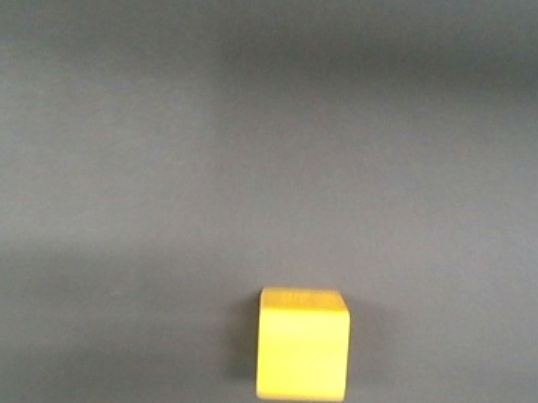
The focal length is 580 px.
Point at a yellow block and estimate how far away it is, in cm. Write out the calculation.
Location: (303, 322)
Edge pixels: (258, 343), (347, 346)
Size in the image = √((347 − 258)² + (346 − 343)²) = 89 px
Actual size ≈ 5.0 cm
Depth = focal length × actual size / size in the image = 580 × 5.0 / 89 = 32.6 cm
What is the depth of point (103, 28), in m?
0.341
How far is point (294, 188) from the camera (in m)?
0.356
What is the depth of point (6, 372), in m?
0.369
